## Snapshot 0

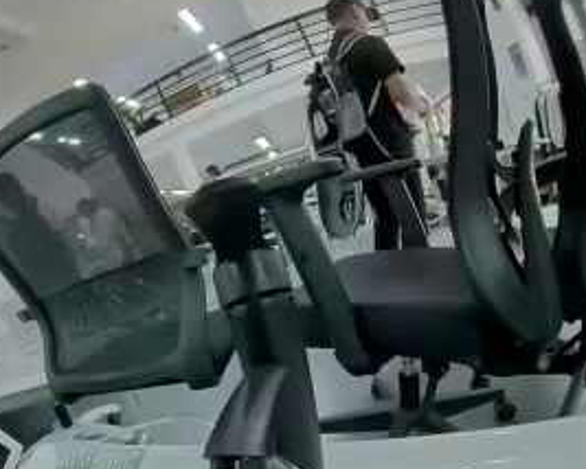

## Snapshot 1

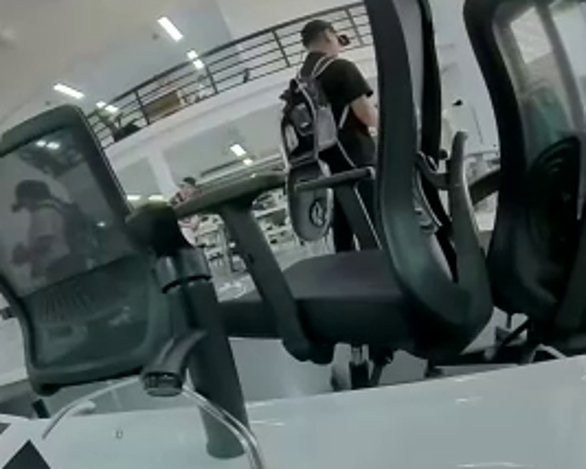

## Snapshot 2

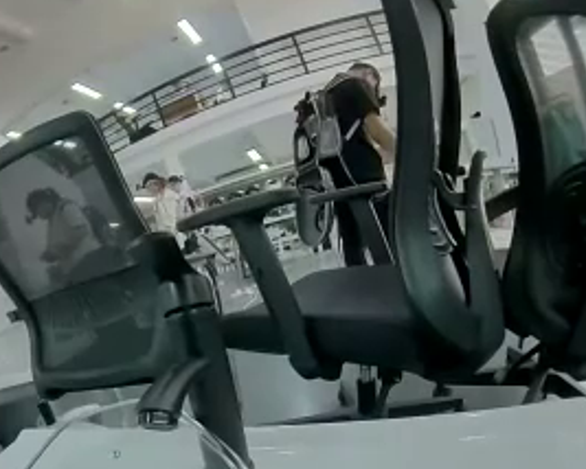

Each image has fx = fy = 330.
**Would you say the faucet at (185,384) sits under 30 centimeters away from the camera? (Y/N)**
Y

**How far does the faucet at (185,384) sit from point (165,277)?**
Looks like 8.5 centimeters.

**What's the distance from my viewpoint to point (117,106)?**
536.9 centimeters from the camera.

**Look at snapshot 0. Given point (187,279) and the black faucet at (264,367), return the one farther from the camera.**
point (187,279)

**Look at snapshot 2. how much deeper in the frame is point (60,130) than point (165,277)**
28.5 centimeters farther.

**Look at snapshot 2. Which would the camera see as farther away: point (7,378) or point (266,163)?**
That would be point (266,163).

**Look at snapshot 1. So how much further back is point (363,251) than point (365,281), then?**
Point (363,251) is 30.7 centimeters farther back.

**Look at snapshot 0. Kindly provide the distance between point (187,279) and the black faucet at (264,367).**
Approximately 49.5 centimeters.

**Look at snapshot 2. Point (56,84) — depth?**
Roughly 461.3 centimeters.

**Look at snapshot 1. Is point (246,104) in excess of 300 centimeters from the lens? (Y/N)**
Y

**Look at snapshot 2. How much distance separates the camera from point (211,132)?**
It's about 535.9 centimeters away.

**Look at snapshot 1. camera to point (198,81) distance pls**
Its depth is about 529.8 centimeters.

